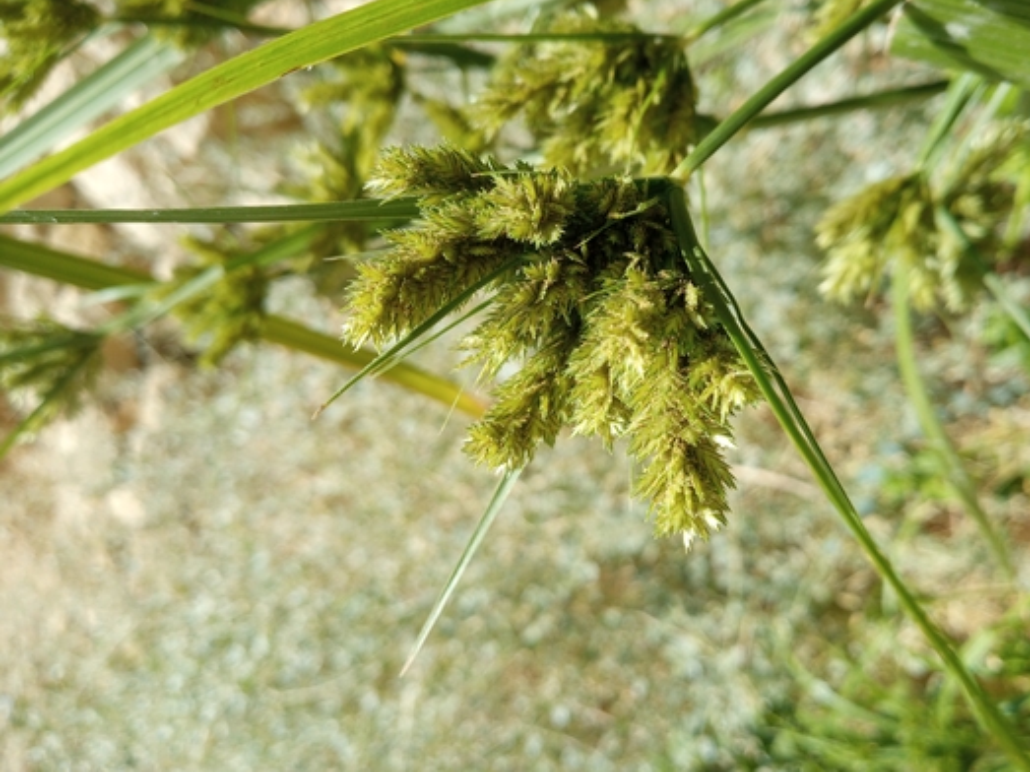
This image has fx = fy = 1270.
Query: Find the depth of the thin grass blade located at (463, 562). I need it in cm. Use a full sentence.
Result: Along the camera's viewing axis, the thin grass blade located at (463, 562) is 12.7 cm out.
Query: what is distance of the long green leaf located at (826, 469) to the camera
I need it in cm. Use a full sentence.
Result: The long green leaf located at (826, 469) is at a depth of 12.9 cm.
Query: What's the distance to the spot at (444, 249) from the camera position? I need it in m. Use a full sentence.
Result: In camera coordinates, the spot at (444, 249) has a depth of 0.123 m.
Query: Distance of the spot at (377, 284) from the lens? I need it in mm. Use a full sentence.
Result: From where the picture was taken, the spot at (377, 284) is about 121 mm away.
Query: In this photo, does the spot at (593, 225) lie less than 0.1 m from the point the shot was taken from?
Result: No
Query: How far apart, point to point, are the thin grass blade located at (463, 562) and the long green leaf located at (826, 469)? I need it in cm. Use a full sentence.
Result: The 3D distance between the thin grass blade located at (463, 562) and the long green leaf located at (826, 469) comes to 3.8 cm.
